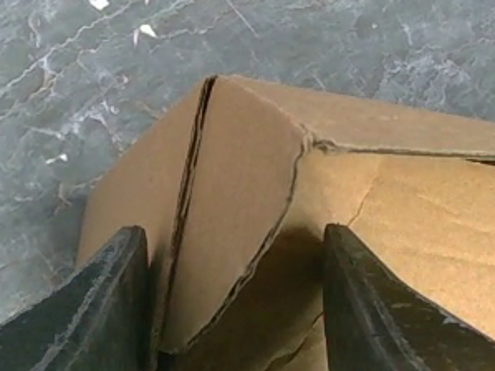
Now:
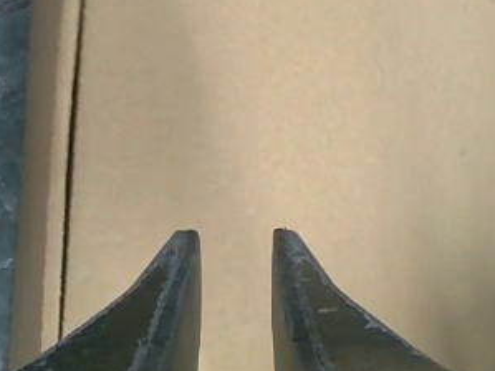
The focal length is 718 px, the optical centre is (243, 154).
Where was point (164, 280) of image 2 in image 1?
on the gripper
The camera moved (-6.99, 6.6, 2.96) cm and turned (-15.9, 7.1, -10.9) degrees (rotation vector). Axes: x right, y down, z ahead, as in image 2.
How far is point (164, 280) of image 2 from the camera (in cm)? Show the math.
Match in image 1: it moves with the camera, so can't triangulate
Depth by eye ≈ 11.1 cm
